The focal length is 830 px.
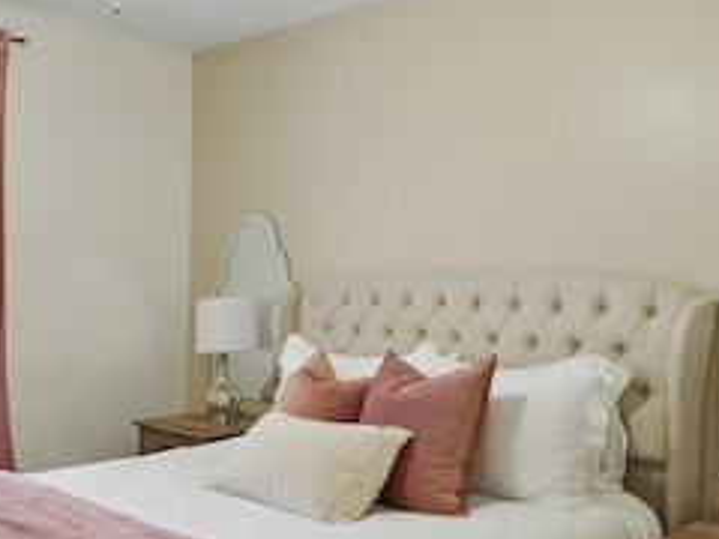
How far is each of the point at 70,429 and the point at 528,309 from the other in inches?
92.1

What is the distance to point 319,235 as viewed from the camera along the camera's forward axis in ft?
13.0

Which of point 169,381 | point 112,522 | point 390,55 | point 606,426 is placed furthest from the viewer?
point 169,381

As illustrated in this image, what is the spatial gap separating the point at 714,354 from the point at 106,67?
123 inches

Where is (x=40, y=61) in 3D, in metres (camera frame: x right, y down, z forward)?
(-1.52, -0.99, 3.89)

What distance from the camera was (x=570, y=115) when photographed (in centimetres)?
308

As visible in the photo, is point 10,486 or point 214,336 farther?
point 214,336

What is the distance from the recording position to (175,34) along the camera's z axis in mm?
4265

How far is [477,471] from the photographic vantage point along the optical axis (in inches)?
103

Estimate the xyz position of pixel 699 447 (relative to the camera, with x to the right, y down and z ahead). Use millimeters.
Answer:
(1086, 573, 2695)

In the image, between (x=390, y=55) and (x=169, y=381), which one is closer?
(x=390, y=55)

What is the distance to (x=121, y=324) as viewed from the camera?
4267mm

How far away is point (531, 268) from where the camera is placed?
318 cm

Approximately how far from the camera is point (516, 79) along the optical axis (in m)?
3.23

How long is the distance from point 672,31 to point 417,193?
1.19 metres

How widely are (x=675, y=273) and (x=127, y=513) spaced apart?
190 centimetres

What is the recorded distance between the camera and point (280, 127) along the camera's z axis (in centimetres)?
414

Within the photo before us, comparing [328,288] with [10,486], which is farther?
[328,288]

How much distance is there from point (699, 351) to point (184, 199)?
9.51ft

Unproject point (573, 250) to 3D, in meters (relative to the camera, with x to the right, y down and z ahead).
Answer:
(0.78, -0.07, 3.07)

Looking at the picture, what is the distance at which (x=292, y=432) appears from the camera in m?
2.54

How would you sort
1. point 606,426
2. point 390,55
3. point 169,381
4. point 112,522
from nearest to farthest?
point 112,522 → point 606,426 → point 390,55 → point 169,381

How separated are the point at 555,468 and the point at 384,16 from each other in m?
2.14
